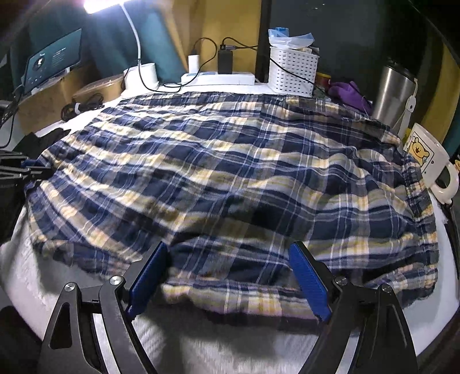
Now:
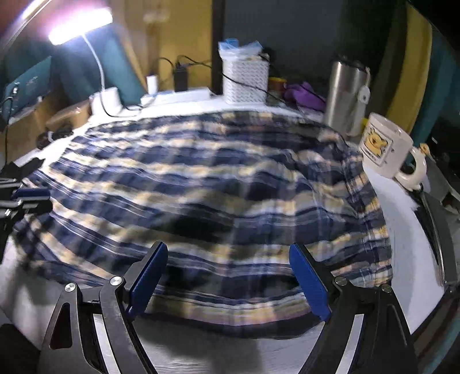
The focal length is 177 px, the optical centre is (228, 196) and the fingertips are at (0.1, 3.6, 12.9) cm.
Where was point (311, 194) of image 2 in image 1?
[383, 193]
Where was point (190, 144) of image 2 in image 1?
[253, 123]
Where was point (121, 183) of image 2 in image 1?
[173, 157]
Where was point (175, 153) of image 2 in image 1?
[236, 131]
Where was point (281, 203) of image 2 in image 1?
[355, 199]
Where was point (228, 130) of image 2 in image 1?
[292, 115]
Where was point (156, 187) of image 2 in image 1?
[218, 165]
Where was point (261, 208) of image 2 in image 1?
[337, 201]
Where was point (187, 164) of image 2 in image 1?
[252, 144]
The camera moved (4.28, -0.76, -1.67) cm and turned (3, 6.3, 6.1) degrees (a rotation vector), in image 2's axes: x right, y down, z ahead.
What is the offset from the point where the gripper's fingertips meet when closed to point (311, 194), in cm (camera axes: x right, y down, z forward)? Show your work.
Match in image 1: (383, 193)
Lens distortion: too large to triangulate
Estimated depth ≈ 13.9 cm
Right of the camera ≈ 7.1 cm
Down from the camera ≈ -0.2 cm
From the fingertips = (right, down, depth) - fingertips = (7.1, -0.2, 13.9) - (0.1, 3.6, 12.9) = (7.0, -3.8, 1.0) cm
Would closing now pinch that exact spot? no
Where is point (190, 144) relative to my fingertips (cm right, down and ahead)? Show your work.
Match in image 1: (253, 123)
Lens distortion: too large to triangulate
Estimated depth ≈ 20.1 cm
Right of the camera ≈ -4.6 cm
Down from the camera ≈ -6.2 cm
From the fingertips = (right, down, depth) - fingertips = (-4.6, -6.2, 20.1) - (0.1, 3.6, 12.9) = (-4.7, -9.8, 7.2) cm
Would closing now pinch that exact spot? no
